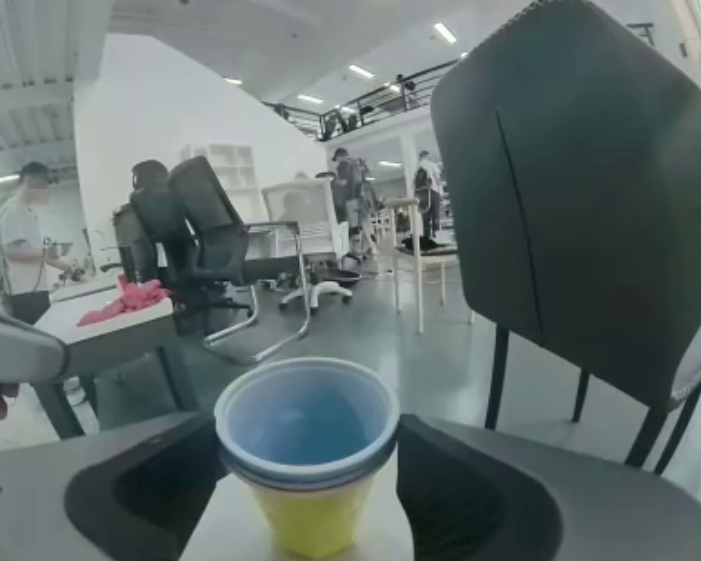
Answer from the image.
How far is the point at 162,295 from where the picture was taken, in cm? Approximately 64.7 centimeters
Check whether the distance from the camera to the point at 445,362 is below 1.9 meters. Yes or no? Yes
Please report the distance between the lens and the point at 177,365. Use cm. Approximately 63.4 centimeters
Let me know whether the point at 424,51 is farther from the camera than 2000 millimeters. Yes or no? Yes
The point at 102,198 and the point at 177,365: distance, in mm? Approximately 2448 millimeters
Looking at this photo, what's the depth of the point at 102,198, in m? Approximately 1.907 meters
